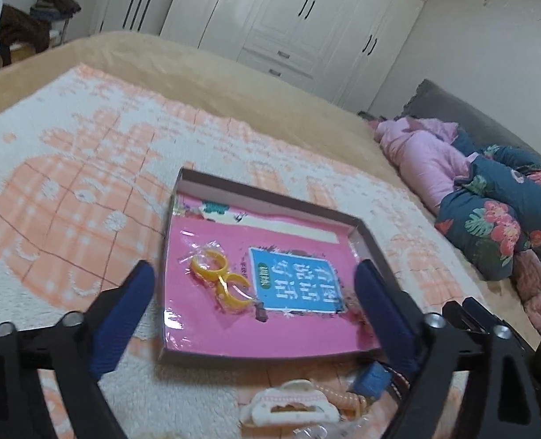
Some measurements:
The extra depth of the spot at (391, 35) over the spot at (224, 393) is 2.07m.
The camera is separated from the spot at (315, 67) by 2.45m.
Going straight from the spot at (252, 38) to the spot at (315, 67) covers 0.72m.
